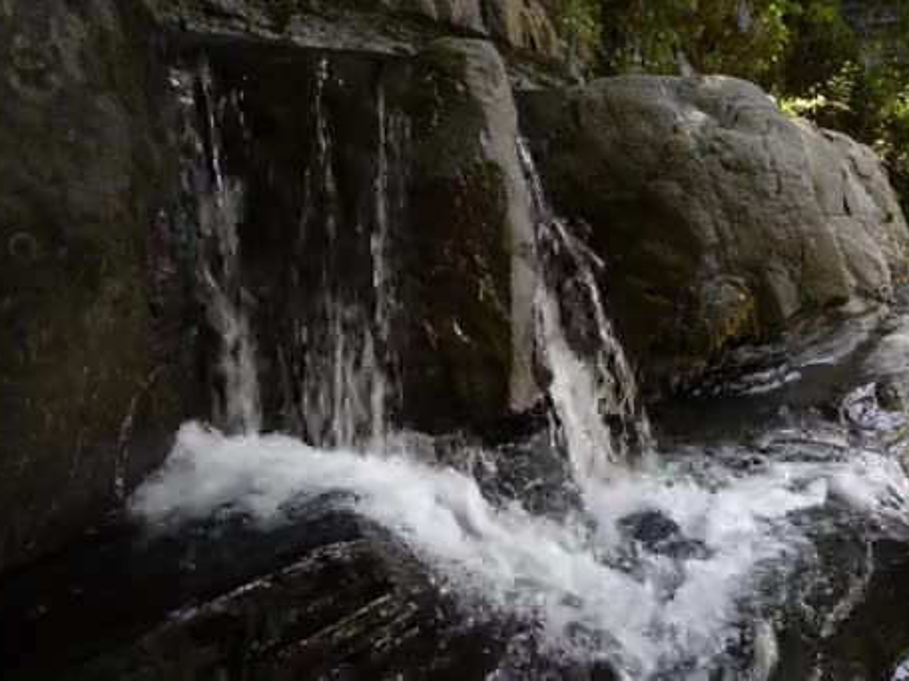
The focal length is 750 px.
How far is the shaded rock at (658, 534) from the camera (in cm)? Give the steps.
Edge pixels: (620, 520), (708, 552)
Actual size ~ 38.8 cm
Size in pixels = sqrt((708 - 620)**2 + (552 - 520)**2) = 94 px
Depth = focal length * actual size / size in pixels = 750 * 38.8 / 94 = 309.6 cm
